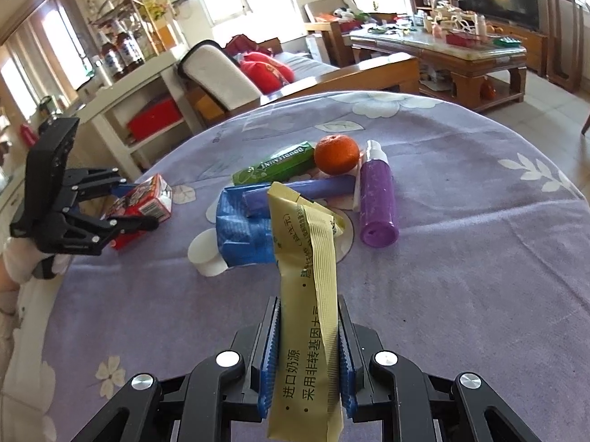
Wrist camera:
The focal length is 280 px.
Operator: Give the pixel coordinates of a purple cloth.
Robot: x=481, y=276
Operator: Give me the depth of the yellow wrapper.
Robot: 4.4 in
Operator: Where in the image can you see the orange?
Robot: x=337, y=154
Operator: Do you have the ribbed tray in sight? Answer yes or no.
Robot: no
